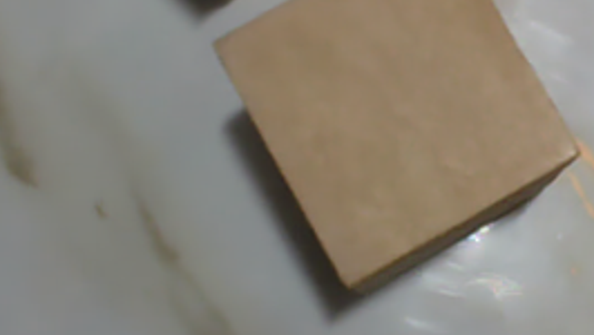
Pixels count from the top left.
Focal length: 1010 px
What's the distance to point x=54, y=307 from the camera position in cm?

27.4 cm

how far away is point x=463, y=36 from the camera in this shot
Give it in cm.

21.3 cm

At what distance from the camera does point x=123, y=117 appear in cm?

27.9 cm

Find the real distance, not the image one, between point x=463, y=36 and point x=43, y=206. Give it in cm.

12.7 cm

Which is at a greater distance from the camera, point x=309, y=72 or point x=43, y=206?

Point x=43, y=206

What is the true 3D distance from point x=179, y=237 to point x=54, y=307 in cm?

3.7 cm

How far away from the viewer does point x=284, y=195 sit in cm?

27.2 cm

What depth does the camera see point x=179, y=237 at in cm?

27.3 cm

